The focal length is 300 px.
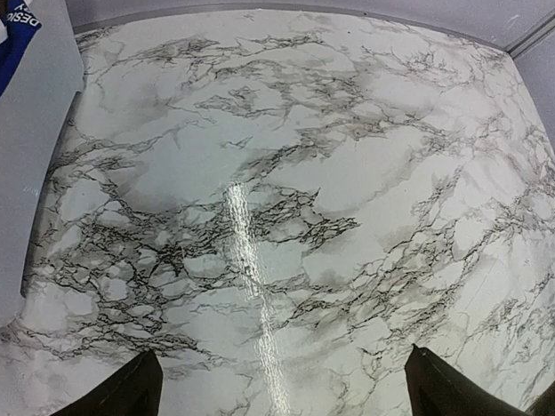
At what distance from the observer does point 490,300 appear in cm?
33.1

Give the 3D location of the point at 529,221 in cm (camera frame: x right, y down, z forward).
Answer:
(42.7, 2.0, 38.4)

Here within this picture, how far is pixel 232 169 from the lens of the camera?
0.301 meters

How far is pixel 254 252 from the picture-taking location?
11.25 inches

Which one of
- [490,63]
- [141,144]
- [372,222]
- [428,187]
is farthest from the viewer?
[490,63]

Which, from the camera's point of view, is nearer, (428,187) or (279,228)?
(279,228)

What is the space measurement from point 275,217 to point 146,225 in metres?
0.127

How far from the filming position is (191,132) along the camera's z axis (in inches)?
11.87

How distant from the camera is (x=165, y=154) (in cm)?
29.1

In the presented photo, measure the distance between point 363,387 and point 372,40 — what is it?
18.29 inches

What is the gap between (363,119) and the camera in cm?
34.9

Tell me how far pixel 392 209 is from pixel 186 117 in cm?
25.2

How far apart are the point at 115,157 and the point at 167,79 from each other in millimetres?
110

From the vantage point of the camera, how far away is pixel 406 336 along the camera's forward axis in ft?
0.967

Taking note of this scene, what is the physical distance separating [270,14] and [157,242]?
33.7 cm

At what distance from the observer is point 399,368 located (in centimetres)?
28.4

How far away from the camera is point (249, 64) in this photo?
1.103ft

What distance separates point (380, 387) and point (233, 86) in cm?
37.6

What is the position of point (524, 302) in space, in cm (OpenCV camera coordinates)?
(38.9, 14.7, 34.5)

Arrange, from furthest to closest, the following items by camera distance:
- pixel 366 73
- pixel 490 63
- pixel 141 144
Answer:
pixel 490 63 > pixel 366 73 > pixel 141 144

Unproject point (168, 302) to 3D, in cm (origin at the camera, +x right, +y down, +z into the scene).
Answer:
(-10.2, 8.8, 25.8)

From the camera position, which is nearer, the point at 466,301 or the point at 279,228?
the point at 279,228

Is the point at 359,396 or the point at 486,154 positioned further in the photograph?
the point at 486,154
